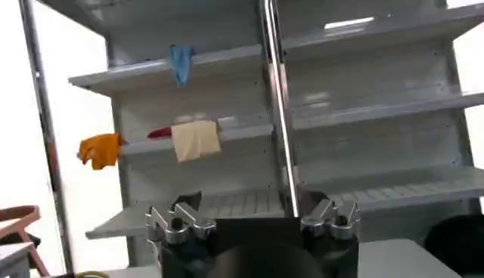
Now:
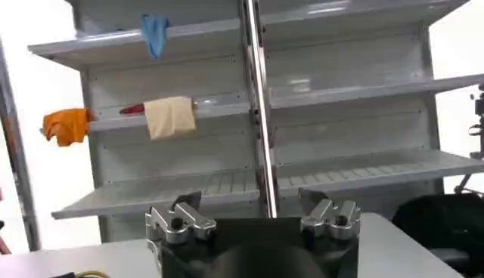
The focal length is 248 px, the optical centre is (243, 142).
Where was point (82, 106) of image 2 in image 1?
[113, 131]
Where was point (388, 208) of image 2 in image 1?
[419, 229]
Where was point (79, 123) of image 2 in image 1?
[111, 147]
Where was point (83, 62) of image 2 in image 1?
[115, 89]
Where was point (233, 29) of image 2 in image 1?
[255, 54]
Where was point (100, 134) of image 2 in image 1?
[130, 157]
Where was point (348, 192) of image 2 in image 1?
[375, 212]
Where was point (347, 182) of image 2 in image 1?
[375, 202]
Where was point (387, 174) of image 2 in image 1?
[417, 194]
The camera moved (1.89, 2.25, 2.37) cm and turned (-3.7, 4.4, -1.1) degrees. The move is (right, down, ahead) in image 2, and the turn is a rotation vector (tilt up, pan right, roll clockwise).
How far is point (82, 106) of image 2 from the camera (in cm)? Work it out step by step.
Same point in image 1: (113, 131)
Lens distortion: small
Without the rotation = (113, 131) rotated by (3.7, -4.4, 1.1) degrees = (87, 111)
Parallax in x = 87 - 82 = 5 px, too small to triangulate
Depth ~ 137.2 cm
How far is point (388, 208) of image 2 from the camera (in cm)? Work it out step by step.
Same point in image 1: (419, 229)
Lens distortion: small
Without the rotation = (419, 229) rotated by (3.7, -4.4, 1.1) degrees = (387, 211)
Parallax in y = 211 - 208 = 3 px, too small to triangulate
Depth ~ 140.0 cm
